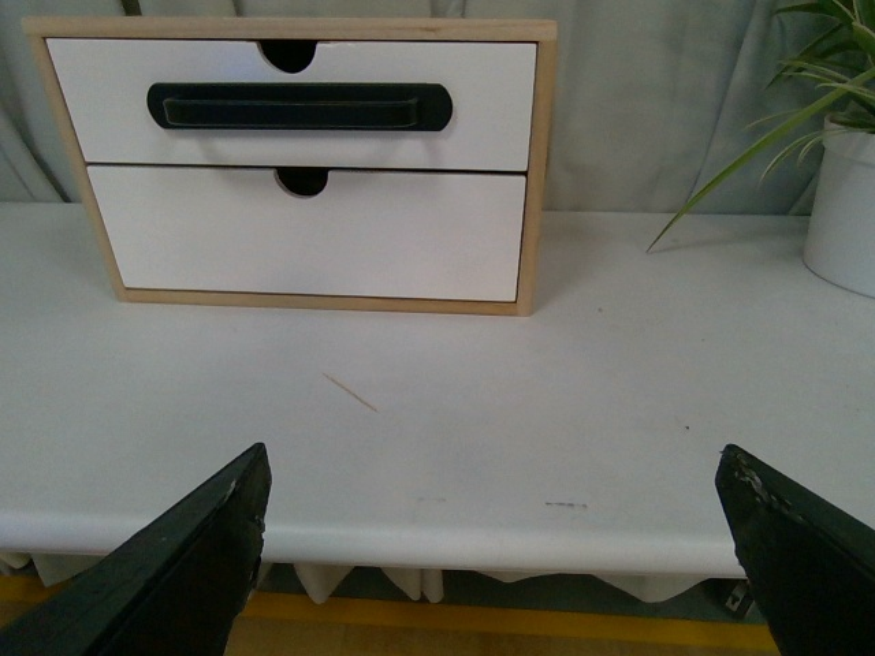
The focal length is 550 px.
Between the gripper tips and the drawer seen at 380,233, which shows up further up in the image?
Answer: The drawer seen at 380,233.
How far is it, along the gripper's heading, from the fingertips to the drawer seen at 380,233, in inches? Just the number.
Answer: 12.3
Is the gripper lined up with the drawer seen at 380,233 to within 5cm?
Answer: No.
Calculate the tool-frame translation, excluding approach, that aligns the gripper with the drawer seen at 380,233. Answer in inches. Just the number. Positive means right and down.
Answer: -2.0, 2.7
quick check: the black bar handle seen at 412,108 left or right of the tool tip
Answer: left
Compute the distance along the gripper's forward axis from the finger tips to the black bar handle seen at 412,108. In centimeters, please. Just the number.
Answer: 28.5
